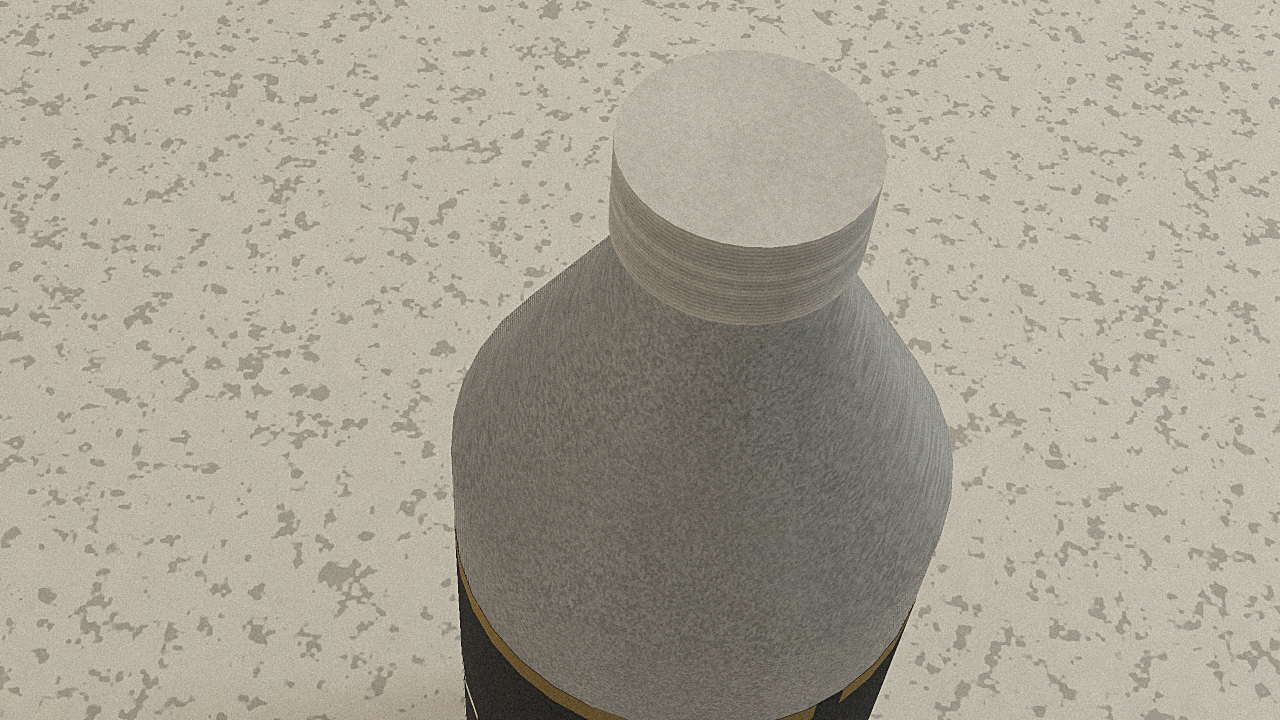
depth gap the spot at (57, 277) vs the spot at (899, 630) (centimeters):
17
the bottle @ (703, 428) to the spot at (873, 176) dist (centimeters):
4
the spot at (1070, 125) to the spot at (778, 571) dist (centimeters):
29
